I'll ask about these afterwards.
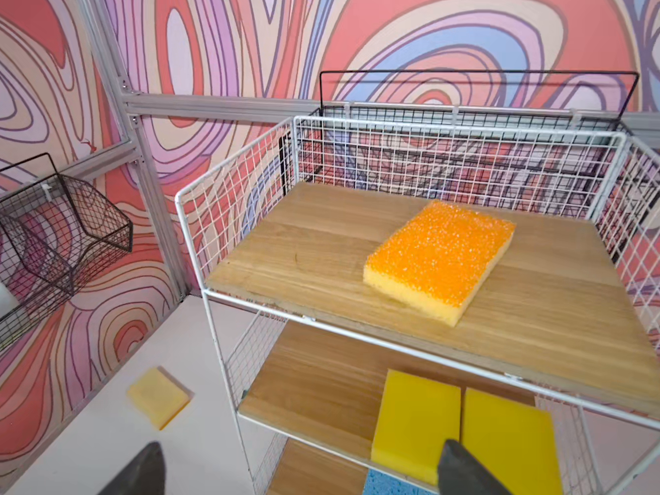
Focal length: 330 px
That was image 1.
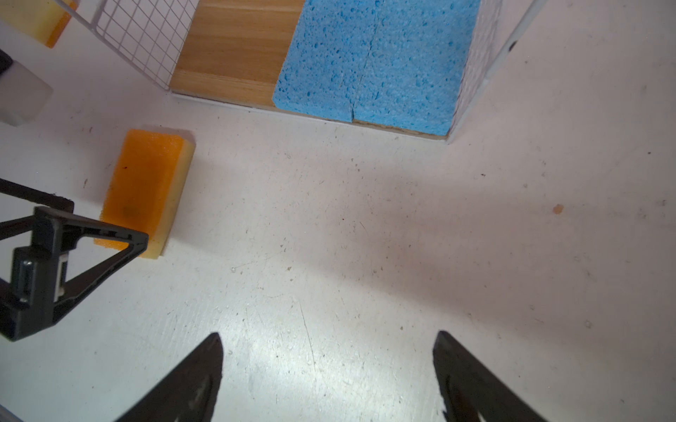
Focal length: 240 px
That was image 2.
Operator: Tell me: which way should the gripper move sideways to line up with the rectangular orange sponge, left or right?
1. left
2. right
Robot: 1. left
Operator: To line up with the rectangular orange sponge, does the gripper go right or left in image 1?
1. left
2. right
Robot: 2. right
